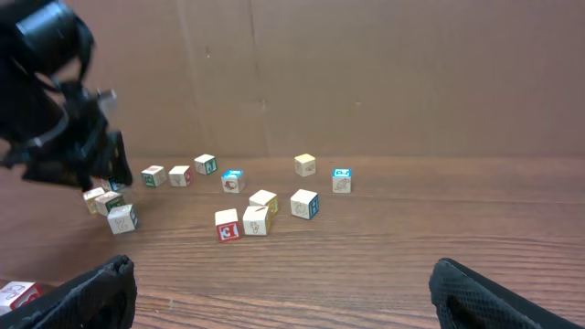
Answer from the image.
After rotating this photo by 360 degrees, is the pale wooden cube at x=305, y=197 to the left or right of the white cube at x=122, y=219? Right
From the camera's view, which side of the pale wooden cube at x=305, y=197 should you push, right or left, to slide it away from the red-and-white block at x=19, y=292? Left
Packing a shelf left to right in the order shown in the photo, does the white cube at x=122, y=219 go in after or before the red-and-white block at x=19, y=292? After
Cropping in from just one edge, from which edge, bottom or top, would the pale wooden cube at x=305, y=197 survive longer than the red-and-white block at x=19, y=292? Bottom
